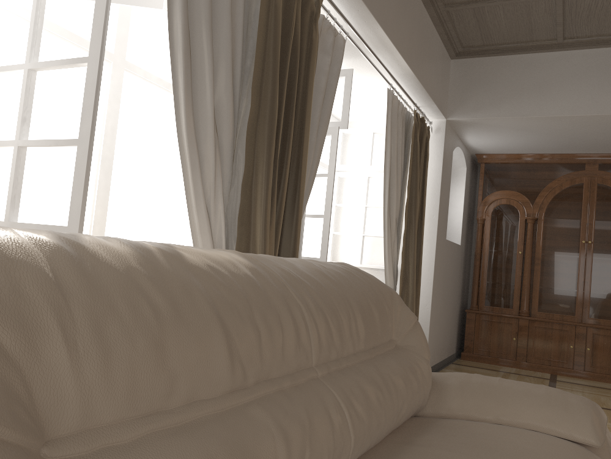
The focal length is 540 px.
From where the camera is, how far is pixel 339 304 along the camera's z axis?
134 cm

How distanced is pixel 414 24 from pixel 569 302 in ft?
11.3

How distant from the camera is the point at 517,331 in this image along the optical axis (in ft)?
18.9

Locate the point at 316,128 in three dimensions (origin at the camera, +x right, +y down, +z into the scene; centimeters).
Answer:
(6, -52, 281)

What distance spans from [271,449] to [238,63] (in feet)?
5.57

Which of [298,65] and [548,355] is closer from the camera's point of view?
[298,65]

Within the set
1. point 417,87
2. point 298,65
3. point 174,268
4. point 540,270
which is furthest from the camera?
point 540,270

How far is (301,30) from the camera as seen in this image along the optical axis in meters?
2.56

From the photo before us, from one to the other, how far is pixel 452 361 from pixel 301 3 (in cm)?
429

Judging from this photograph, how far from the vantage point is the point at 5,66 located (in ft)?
6.33

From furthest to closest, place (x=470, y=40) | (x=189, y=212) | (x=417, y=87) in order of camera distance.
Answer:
1. (x=470, y=40)
2. (x=417, y=87)
3. (x=189, y=212)

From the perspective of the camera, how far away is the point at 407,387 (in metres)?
1.46

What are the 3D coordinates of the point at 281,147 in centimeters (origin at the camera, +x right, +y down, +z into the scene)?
(-11, -37, 246)

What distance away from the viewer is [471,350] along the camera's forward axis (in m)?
5.93

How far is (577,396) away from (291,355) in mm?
1133

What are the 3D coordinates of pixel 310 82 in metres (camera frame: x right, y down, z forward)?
(0.02, -0.70, 2.56)

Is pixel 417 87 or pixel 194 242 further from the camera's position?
pixel 417 87

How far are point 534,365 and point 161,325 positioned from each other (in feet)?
18.6

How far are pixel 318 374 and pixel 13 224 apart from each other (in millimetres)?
1275

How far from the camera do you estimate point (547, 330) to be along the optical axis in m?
5.64

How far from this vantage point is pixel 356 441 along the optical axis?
1.11 meters

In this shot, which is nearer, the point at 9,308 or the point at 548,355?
the point at 9,308

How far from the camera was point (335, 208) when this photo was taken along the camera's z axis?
17.0 ft
